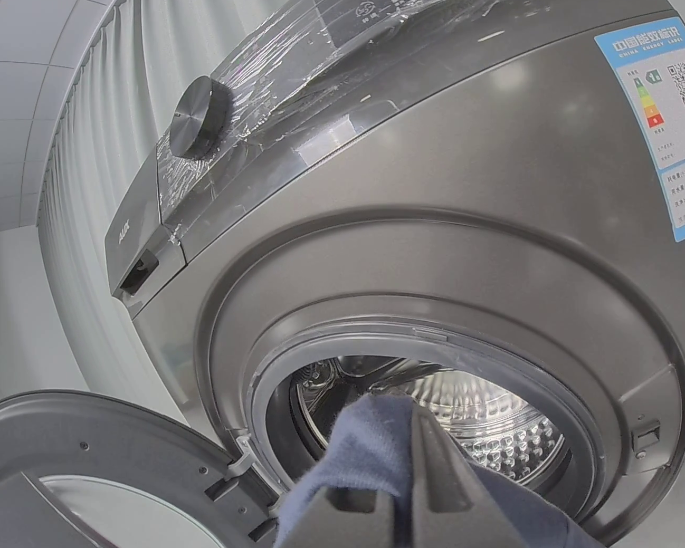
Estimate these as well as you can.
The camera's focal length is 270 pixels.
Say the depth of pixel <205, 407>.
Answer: 30.1 centimeters
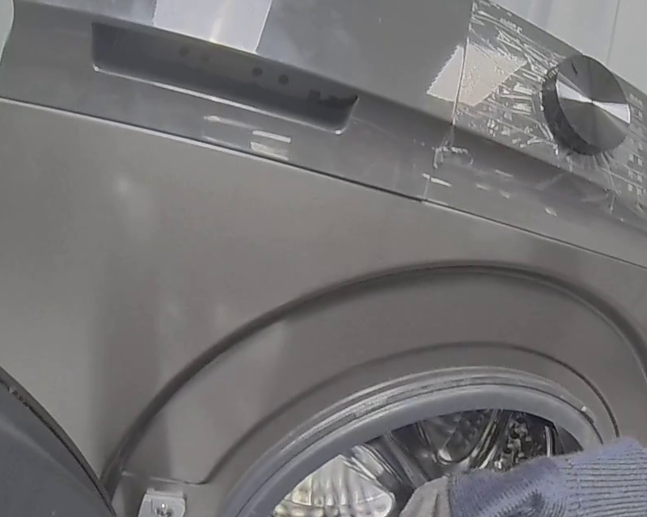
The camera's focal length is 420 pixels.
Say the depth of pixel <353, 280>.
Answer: 20.7 centimeters
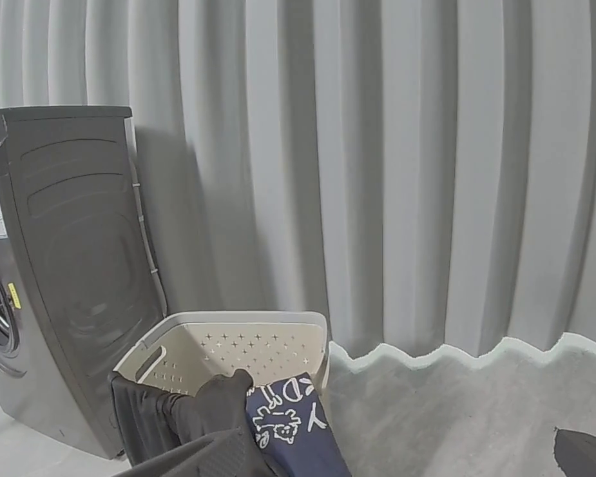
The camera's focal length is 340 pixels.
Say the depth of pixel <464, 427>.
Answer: 70.1 centimeters
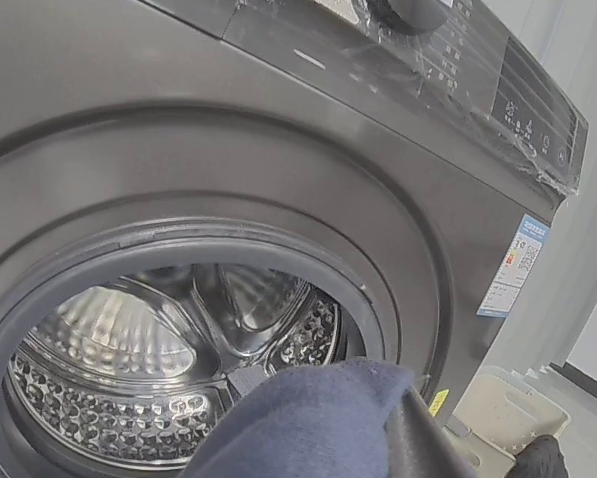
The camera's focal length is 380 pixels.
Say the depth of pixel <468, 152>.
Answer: 26.6 centimeters
